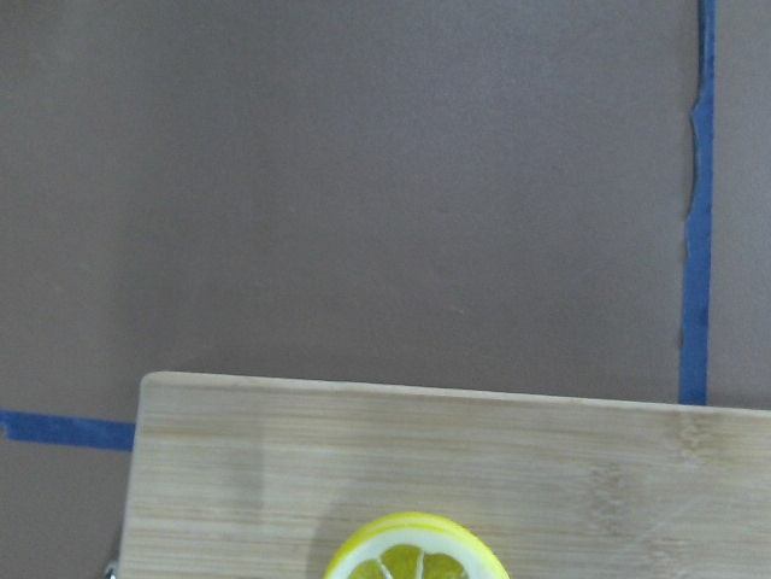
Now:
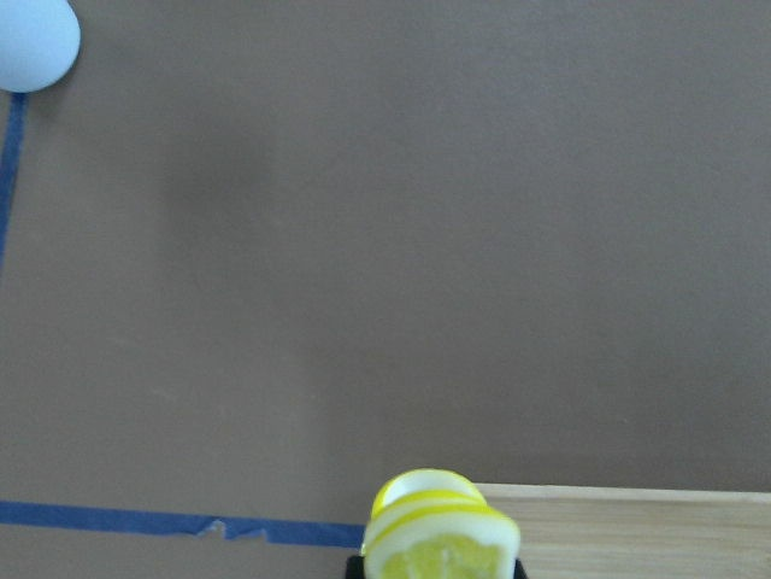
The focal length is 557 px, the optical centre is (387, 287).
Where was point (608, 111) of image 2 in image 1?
out of view
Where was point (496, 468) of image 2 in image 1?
[295, 362]
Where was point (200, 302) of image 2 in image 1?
out of view
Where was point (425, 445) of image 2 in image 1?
[211, 331]
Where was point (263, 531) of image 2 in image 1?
[3, 425]
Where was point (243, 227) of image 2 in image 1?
[16, 63]
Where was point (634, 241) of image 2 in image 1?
[483, 105]
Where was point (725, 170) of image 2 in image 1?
[599, 28]
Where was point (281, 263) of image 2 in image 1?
[57, 108]
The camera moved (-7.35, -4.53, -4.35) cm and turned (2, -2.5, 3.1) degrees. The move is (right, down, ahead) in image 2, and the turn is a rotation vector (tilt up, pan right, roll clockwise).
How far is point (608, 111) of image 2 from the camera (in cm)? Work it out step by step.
Match in image 1: out of view, so can't triangulate
Estimated depth ≈ 27.6 cm
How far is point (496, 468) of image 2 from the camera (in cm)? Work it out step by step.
Match in image 1: (295, 362)
Lens distortion: small
Corrected for the turn = (295, 362) rotated by (-2, 2.5, -3.1) degrees = (324, 386)
Shift in x = 324 − 496 = -172 px
Pixels from centre = 324 − 387 = -63 px
Depth = (focal length × move right − pixels from centre × move ahead) ÷ shift = (557 × (-7.35) − (-63) × (-4.35)) ÷ (-172) = (-4093.95 − 274.05) ÷ (-172) = -4368 ÷ (-172) = 25.4 cm
